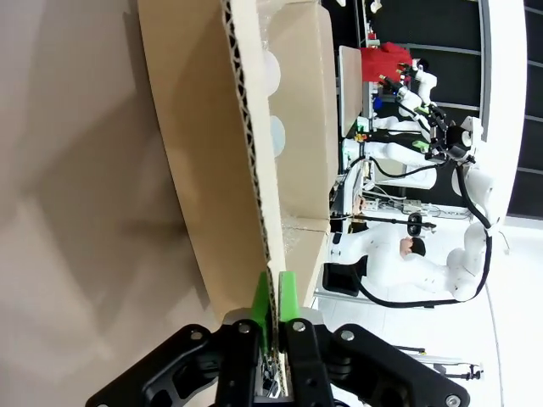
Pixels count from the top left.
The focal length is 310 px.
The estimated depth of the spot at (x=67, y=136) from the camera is 16.7 centimeters.
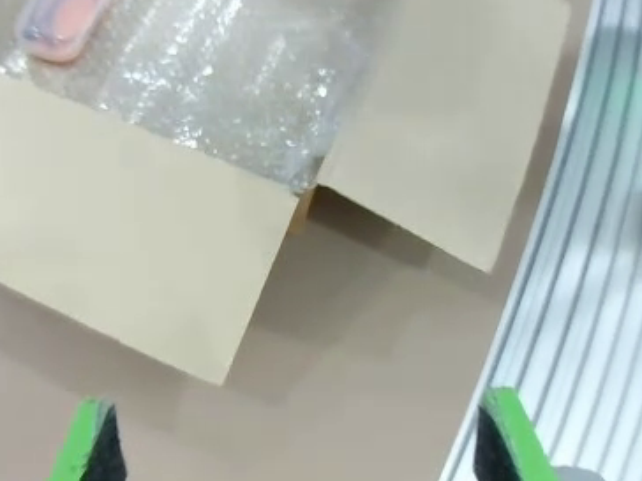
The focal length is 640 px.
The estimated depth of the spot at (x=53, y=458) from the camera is 40.3 centimeters.
